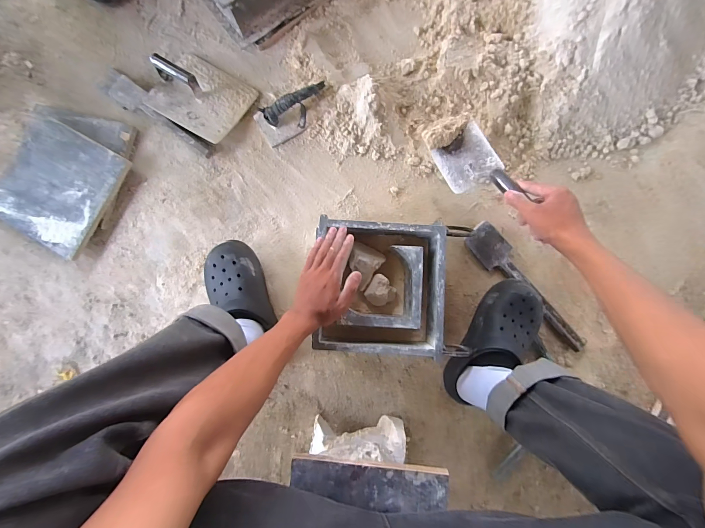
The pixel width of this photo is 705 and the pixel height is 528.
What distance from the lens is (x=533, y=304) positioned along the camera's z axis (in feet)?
2.011

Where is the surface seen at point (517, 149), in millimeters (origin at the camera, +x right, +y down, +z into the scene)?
(388, -271, 741)

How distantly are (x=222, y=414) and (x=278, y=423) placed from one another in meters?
0.418

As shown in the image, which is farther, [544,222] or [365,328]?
[365,328]

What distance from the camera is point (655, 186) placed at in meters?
0.731

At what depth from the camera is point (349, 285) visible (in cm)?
50.4

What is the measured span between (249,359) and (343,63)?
0.694m

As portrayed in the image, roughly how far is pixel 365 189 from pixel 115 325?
0.634 m

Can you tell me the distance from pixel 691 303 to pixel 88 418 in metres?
1.099

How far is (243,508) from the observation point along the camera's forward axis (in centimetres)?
34.1

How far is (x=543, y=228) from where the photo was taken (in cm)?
44.1

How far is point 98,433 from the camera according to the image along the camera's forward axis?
26.8 cm

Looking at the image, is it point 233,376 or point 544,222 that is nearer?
point 233,376

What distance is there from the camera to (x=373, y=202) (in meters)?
0.706

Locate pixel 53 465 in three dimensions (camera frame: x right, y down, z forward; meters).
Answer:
(-0.223, 0.150, 0.235)

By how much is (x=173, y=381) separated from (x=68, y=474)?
0.154m

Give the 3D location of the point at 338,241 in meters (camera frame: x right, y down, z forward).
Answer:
(-0.024, -0.038, 0.535)

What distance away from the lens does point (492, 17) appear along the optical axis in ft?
2.293

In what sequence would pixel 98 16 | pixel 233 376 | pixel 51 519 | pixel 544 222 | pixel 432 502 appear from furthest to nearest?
1. pixel 98 16
2. pixel 432 502
3. pixel 544 222
4. pixel 233 376
5. pixel 51 519

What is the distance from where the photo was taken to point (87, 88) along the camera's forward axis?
0.747 metres

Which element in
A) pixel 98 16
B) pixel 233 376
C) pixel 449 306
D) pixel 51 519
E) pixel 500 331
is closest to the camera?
pixel 51 519

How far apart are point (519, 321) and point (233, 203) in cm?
65.5

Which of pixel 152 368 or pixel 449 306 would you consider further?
pixel 449 306
